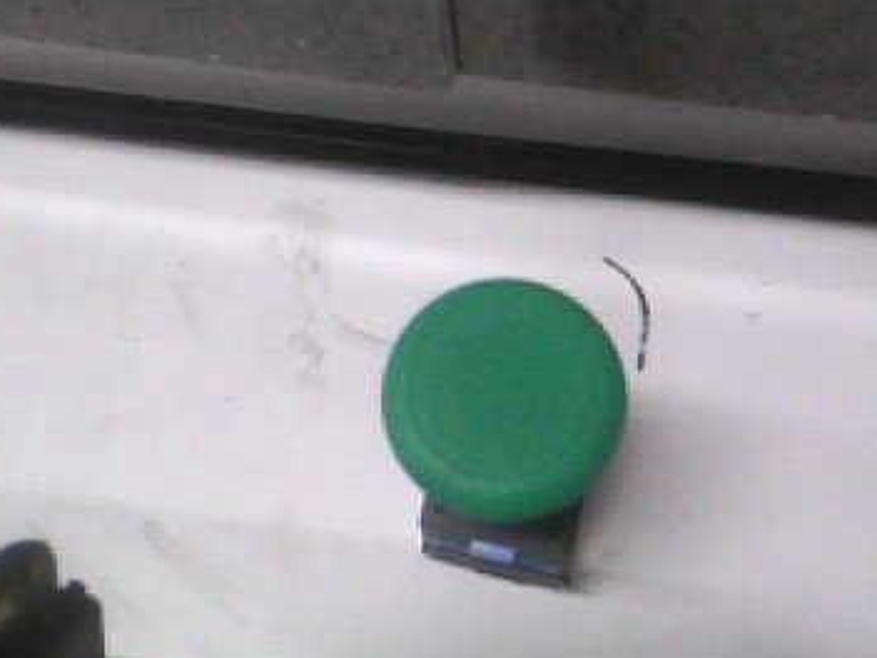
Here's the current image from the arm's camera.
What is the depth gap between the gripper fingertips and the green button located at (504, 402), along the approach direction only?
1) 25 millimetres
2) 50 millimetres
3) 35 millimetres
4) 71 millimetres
4

